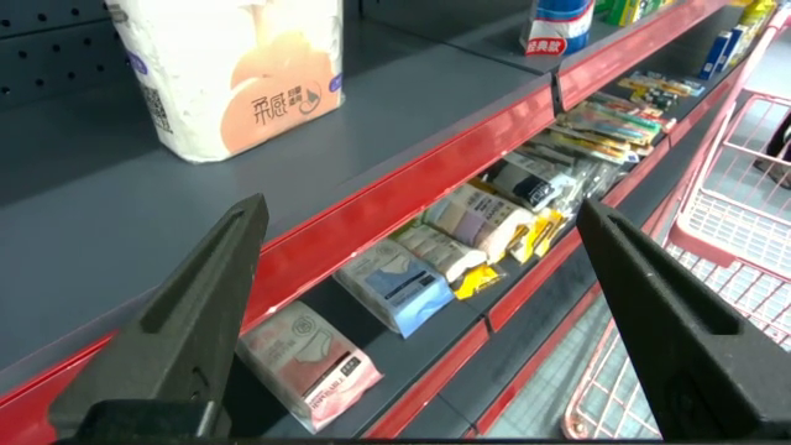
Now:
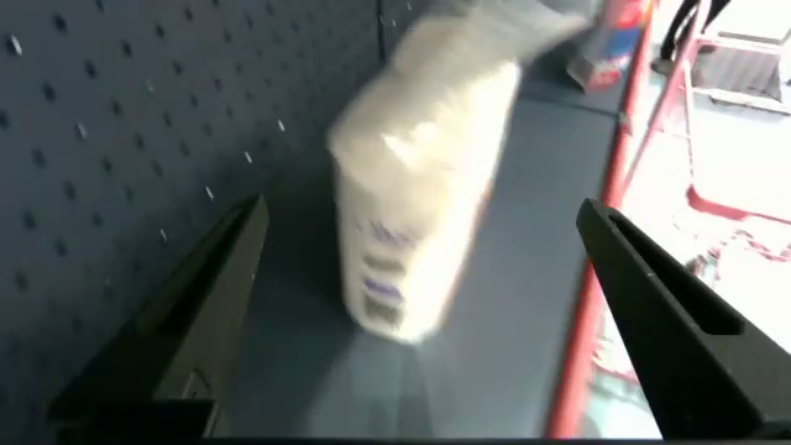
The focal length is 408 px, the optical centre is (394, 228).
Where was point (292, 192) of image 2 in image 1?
hidden
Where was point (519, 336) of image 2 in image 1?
[280, 183]
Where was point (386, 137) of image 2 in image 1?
out of view
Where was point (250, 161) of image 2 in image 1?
hidden
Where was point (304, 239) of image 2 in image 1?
hidden
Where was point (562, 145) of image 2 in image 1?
[459, 82]
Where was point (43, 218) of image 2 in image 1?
out of view
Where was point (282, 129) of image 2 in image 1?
hidden
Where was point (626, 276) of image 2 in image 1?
on the gripper
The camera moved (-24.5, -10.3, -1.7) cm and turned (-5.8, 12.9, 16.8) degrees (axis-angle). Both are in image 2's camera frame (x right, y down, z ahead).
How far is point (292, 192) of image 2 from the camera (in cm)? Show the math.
Same point in image 1: hidden, so can't triangulate
Depth: about 38.9 cm
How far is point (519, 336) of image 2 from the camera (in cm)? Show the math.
Same point in image 1: (280, 183)
Lens distortion: small
Without the rotation = (280, 183) rotated by (5.8, -12.9, -16.8) degrees = (155, 188)
Shift in x = 155 - 519 = -364 px
Pixels from centre = 155 - 394 = -239 px
Depth = (focal length * move right - pixels from centre * move ahead) / shift = (408 * (-24.5) - (-239) * (-1.7)) / (-364) = (-9996 - 406.3) / (-364) = -10402.3 / (-364) = 28.6 cm
